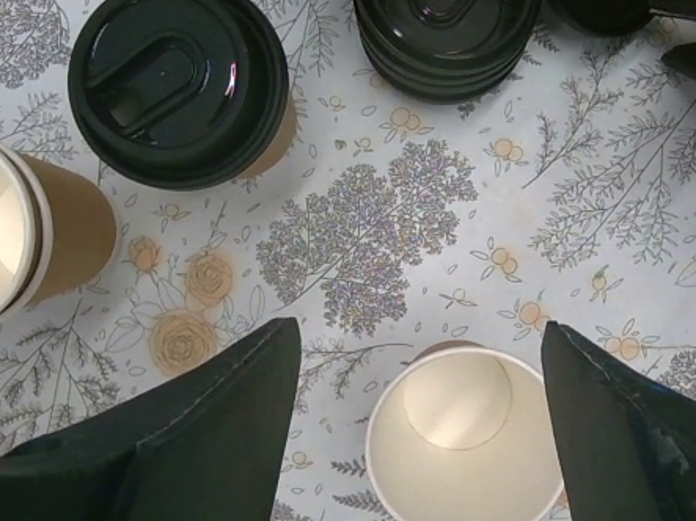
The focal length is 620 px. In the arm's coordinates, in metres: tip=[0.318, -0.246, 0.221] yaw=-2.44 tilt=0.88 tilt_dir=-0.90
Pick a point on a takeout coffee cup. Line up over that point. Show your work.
Takeout coffee cup: at (27, 231)
Spot straight below the gripper: (414, 292)
Gap right in the picture ≈ -0.155 m
Gap up in the picture ≈ 0.029 m
Picture right, in the arm's axes = (cos(yaw), sin(yaw)) = (cos(-2.44), sin(-2.44)) = (-0.764, -0.645)
Picture up, in the arm's axes = (-sin(yaw), cos(yaw)) = (0.645, -0.764)
Move = gap right * picture right + gap up * picture up = -0.155 * (-0.764, -0.645) + 0.029 * (0.645, -0.764) = (0.137, 0.078) m
Target = tip + move = (0.318, -0.246) + (0.137, 0.078) = (0.455, -0.168) m
Distance to move = sqrt(0.137^2 + 0.078^2) = 0.158 m
Lined up already (within 0.02 m)? 0.158 >= 0.02, so no
